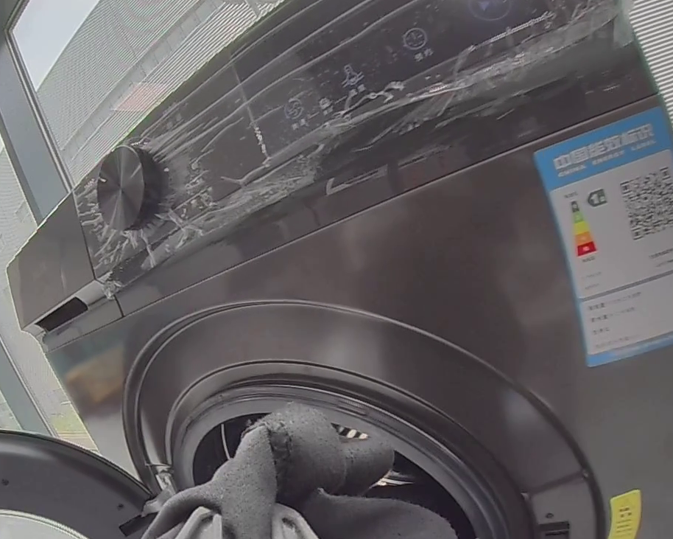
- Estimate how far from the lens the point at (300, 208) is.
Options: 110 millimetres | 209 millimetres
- 209 millimetres
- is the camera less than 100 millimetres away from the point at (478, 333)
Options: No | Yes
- No
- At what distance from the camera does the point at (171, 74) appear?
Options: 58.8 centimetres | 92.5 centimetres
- 92.5 centimetres
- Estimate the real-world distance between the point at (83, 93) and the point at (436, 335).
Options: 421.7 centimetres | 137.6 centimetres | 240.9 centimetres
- 137.6 centimetres
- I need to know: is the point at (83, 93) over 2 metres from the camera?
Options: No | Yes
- No
